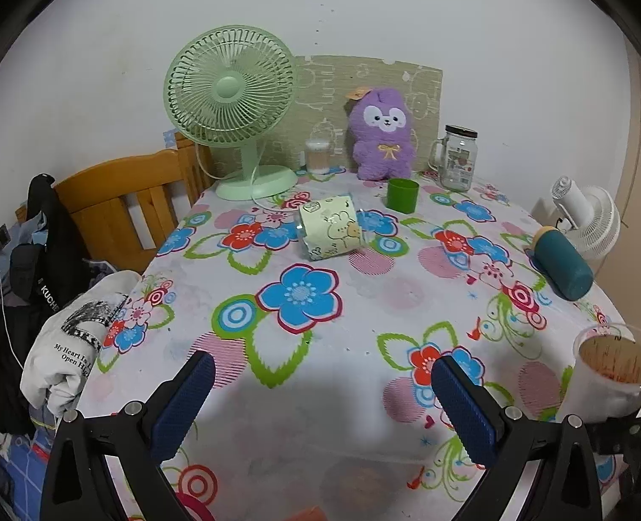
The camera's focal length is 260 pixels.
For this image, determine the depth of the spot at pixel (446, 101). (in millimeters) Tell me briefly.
Looks like 509 mm.
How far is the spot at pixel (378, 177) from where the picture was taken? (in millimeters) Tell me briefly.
About 520 mm.
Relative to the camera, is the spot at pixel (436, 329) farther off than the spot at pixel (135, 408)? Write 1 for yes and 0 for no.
1
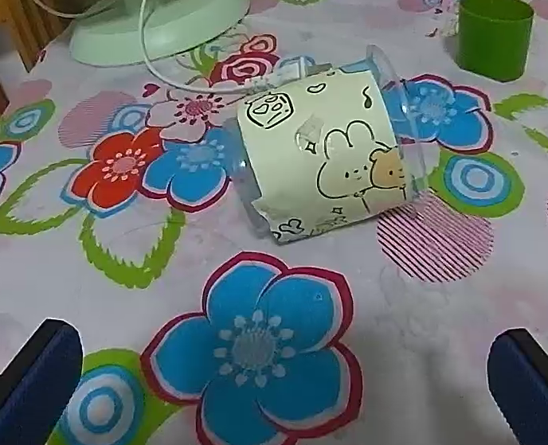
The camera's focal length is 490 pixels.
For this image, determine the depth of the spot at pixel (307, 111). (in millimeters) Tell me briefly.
Looks like 186 mm.
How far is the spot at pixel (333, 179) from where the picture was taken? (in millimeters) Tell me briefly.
About 186 mm.
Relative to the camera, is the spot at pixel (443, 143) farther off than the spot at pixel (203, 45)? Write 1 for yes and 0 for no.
0
